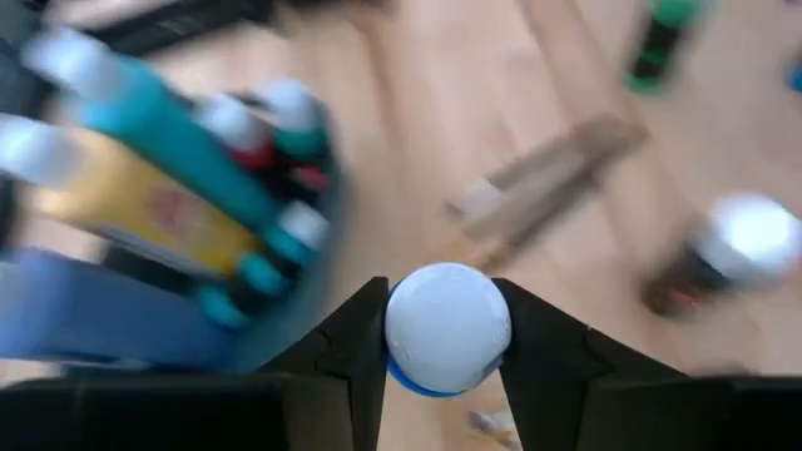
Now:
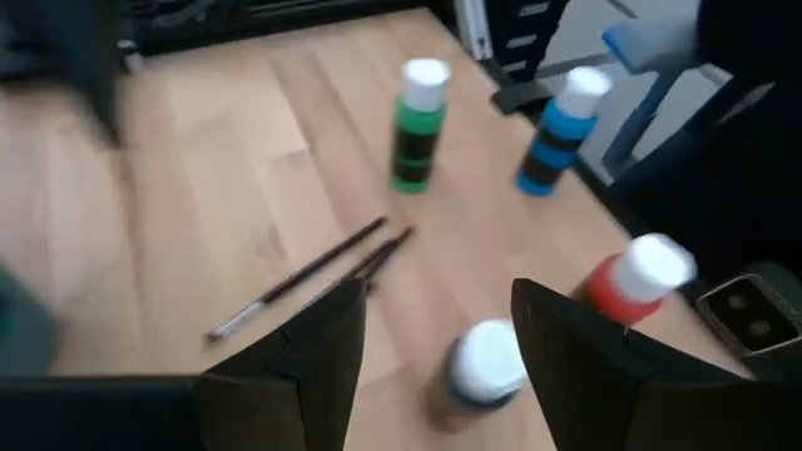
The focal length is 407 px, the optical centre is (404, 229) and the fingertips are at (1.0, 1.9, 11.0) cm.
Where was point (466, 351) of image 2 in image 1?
[718, 229]
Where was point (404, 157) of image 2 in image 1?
[645, 50]
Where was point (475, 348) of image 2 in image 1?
[729, 225]
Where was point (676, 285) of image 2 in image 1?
out of view
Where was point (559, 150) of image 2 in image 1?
out of view
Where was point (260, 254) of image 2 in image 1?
[489, 142]
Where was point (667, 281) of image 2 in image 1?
out of view
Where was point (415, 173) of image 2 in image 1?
[657, 70]
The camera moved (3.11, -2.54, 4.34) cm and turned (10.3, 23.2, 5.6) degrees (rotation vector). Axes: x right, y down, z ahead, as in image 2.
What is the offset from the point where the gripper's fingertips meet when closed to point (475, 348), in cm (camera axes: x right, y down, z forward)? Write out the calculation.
In image 1: (729, 225)
Lens distortion: small
With the camera's turn undone = (729, 225) rotated by (-10.3, -23.2, -5.6) degrees = (519, 274)
Disparity in y = 274 - 348 = -74 px
Pixels from centre = 274 - 229 = 45 px
Depth = (focal length * move down - pixels from centre * move ahead) / disparity = (407 * (-2.54) - 45 * 4.34) / (-74) = (-1033.78 - 195.3) / (-74) = -1229.08 / (-74) = 16.6 cm
Right of the camera = (x - centre x) * depth / focal length = (475 - 404) * 16.6 / 407 = 2.9 cm
Down from the camera = (y - centre y) * depth / focal length = (348 - 229) * 16.6 / 407 = 4.9 cm
Offset = (right, down, depth) - fingertips = (2.9, 4.9, 16.6) - (1.0, 1.9, 11.0) = (1.9, 3.0, 5.6) cm
Would the fingertips close on that exact spot? no
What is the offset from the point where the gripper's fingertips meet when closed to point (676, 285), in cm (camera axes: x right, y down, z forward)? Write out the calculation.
In image 1: out of view, so can't triangulate
Estimated depth ~ 18.1 cm
Right of the camera = (x - centre x) * depth / focal length = (676 - 404) * 18.1 / 407 = 12.1 cm
Down from the camera = (y - centre y) * depth / focal length = (285 - 229) * 18.1 / 407 = 2.5 cm
Offset = (right, down, depth) - fingertips = (12.1, 2.5, 18.1) - (1.0, 1.9, 11.0) = (11.1, 0.6, 7.1) cm
Would the fingertips close on that exact spot? no
